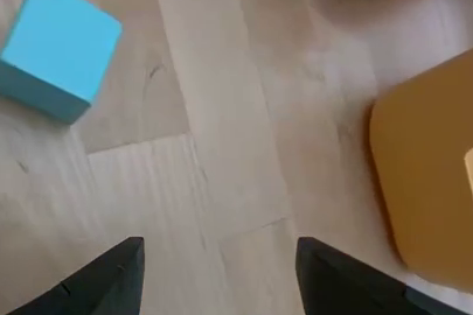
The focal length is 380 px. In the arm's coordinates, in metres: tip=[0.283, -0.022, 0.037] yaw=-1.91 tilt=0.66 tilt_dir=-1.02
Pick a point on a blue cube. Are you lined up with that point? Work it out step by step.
Blue cube: at (56, 50)
Going straight down, the gripper lands at: (156, 246)
Error right in the image ~ -0.046 m
Error up in the image ~ 0.058 m
Image right, in the arm's axes = (cos(yaw), sin(yaw)) = (cos(-1.91), sin(-1.91)) = (-0.333, -0.943)
Image up, in the arm's axes = (-sin(yaw), cos(yaw)) = (0.943, -0.333)
Move = error right * image right + error up * image up = -0.046 * (-0.333, -0.943) + 0.058 * (0.943, -0.333) = (0.070, 0.024) m
Target = tip + move = (0.283, -0.022) + (0.070, 0.024) = (0.353, 0.002) m
Distance to move = sqrt(0.070**2 + 0.024**2) = 0.074 m
Lined up (within 0.02 m)? 0.074 >= 0.02, so no
